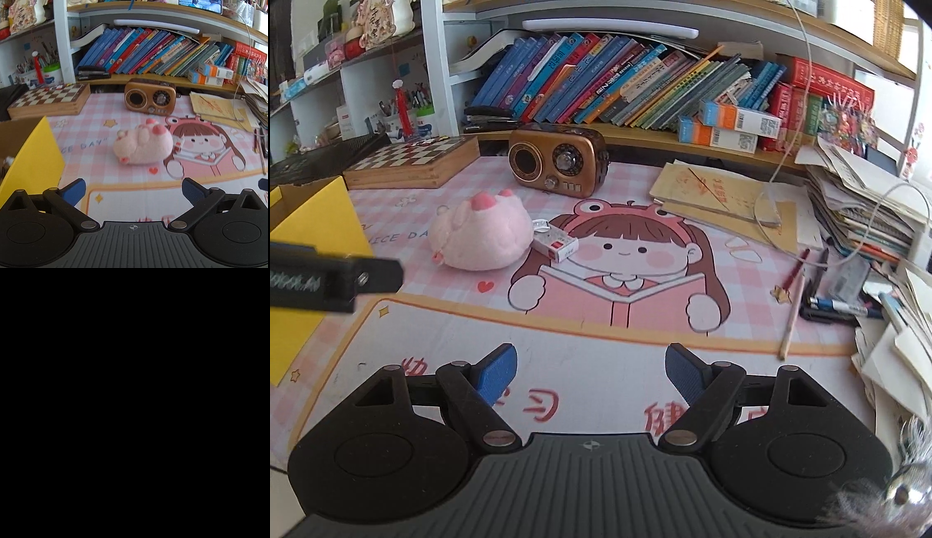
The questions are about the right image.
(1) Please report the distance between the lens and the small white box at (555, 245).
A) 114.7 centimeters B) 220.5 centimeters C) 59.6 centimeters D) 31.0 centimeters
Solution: D
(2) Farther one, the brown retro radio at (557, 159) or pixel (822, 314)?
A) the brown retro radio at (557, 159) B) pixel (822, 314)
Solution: A
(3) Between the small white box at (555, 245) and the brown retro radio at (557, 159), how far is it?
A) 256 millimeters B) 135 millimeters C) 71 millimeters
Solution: B
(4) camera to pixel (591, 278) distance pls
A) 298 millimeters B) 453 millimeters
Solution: A
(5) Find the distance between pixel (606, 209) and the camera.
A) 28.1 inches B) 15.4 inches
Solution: B
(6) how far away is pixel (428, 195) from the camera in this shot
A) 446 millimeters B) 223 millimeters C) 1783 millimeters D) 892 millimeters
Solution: A
